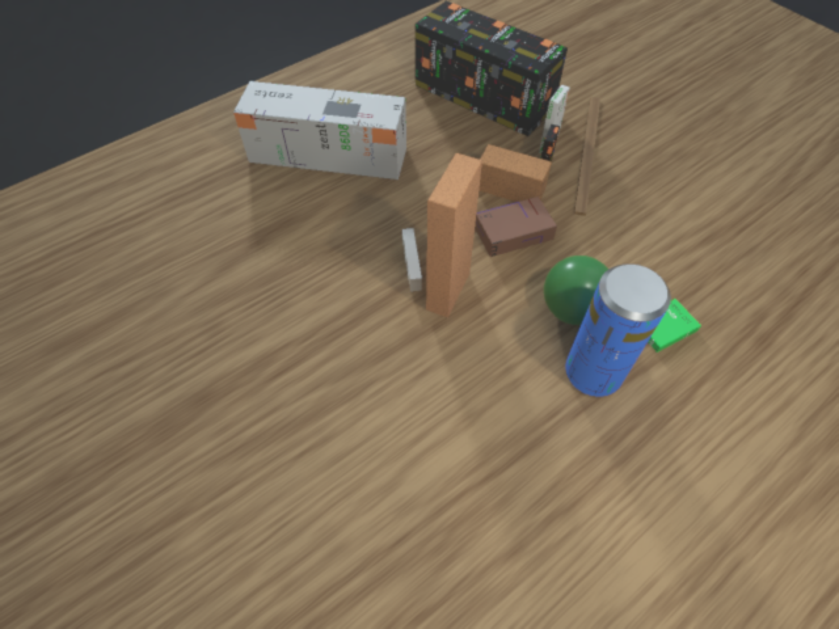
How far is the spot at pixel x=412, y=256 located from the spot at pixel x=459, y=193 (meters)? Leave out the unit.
0.147

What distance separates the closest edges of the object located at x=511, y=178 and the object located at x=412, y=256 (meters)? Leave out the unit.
0.105

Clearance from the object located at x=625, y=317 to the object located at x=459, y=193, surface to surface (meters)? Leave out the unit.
0.121

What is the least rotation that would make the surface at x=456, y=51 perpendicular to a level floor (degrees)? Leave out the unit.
0

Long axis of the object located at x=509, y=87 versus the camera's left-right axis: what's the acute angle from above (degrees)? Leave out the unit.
36

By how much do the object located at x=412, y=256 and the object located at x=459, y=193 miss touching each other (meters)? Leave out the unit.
0.014

